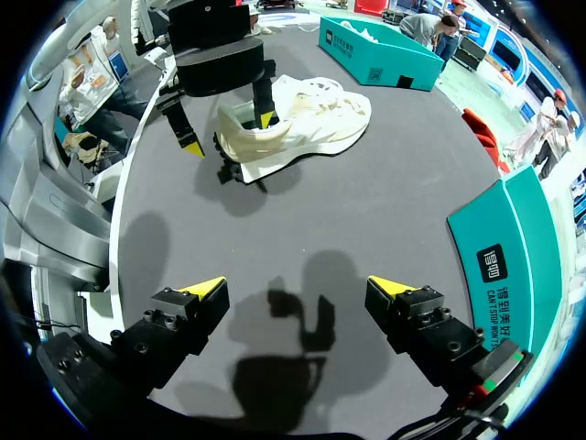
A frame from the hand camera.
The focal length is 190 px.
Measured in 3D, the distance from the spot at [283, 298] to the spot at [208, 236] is 6 inches.
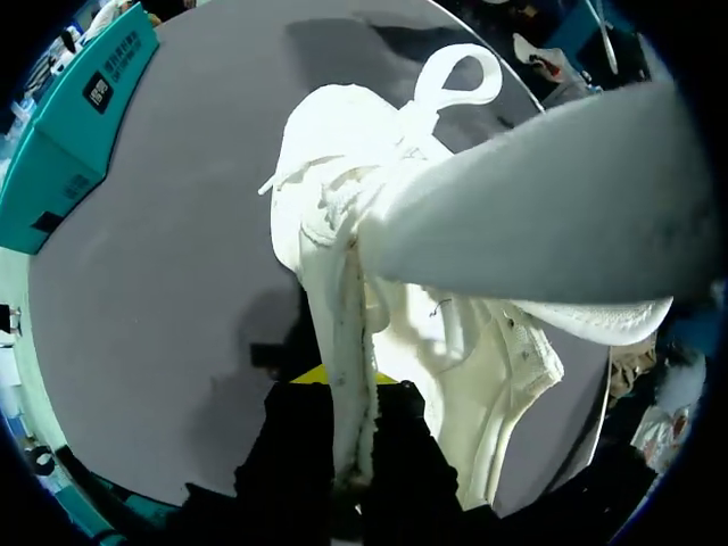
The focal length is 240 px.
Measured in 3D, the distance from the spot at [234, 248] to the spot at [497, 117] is 12 inches.
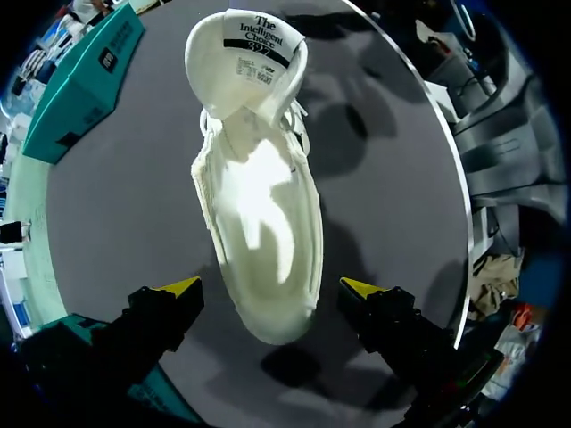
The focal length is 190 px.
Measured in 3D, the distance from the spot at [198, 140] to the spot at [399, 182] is 11 inches.
